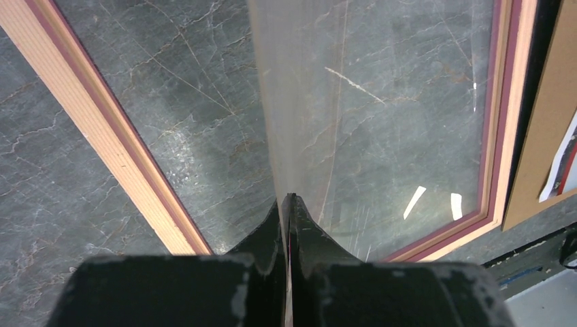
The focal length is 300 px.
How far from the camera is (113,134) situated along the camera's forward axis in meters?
0.189

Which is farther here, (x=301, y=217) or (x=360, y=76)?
(x=360, y=76)

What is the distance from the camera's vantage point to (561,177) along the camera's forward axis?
0.382m

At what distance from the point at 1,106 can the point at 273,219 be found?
175mm

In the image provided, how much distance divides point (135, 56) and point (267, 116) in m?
0.091

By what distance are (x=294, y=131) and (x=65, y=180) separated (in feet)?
0.526

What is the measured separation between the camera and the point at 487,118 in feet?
0.979

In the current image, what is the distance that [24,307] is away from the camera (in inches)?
8.80

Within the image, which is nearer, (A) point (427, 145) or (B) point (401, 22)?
(B) point (401, 22)

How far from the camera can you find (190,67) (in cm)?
18.8

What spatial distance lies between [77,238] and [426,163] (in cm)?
31.0

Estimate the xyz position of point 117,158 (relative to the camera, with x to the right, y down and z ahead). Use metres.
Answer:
(-0.118, -0.004, 0.196)

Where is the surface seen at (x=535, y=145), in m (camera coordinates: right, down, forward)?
(0.272, -0.022, 0.328)

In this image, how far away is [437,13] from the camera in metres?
0.228

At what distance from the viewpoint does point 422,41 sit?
23.5 cm

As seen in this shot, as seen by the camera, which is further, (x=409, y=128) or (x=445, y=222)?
(x=445, y=222)

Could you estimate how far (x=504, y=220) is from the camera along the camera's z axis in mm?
397

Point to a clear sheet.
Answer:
(299, 102)
